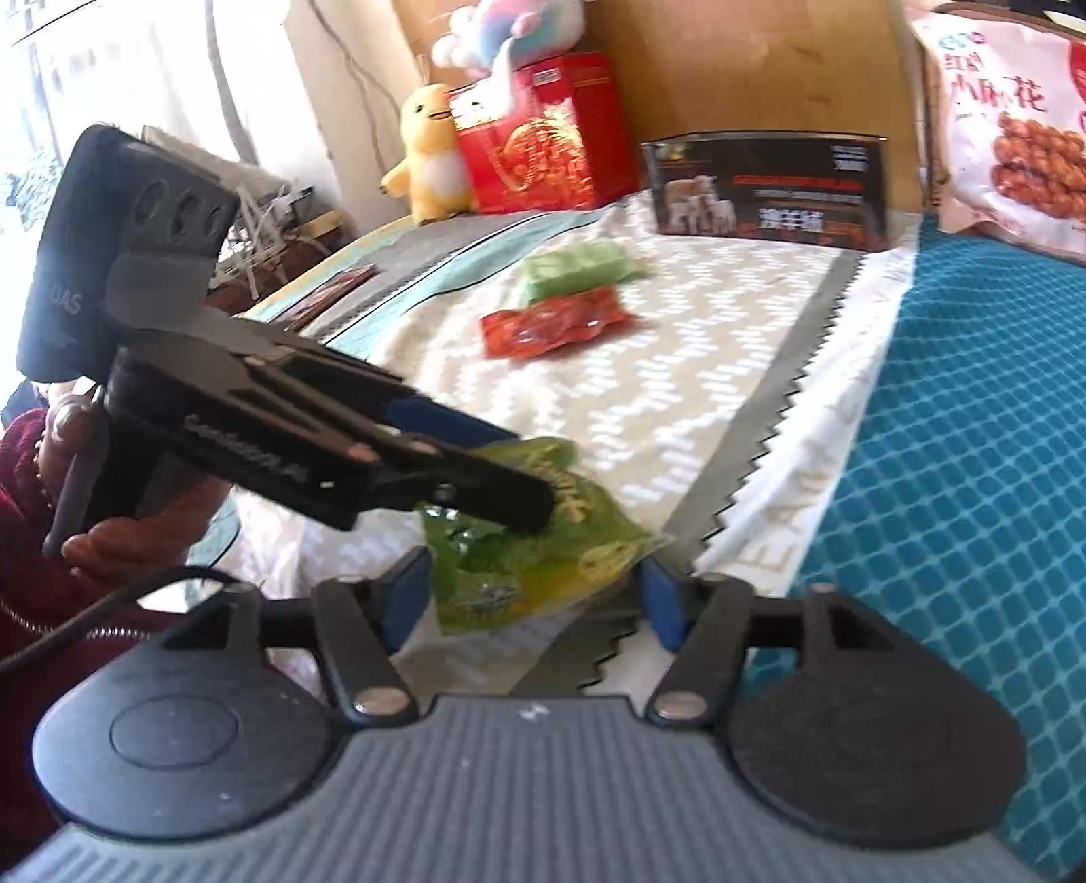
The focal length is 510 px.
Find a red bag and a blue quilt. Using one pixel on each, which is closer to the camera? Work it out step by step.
Red bag: pixel (552, 323), depth ≈ 28.5 cm
Blue quilt: pixel (956, 519), depth ≈ 12.0 cm
Compare the depths: 12.0 < 28.5
Answer: blue quilt
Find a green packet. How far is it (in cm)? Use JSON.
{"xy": [575, 267], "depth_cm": 32.7}
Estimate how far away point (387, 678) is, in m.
0.060
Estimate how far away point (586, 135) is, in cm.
50.7
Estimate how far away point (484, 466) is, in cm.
14.6
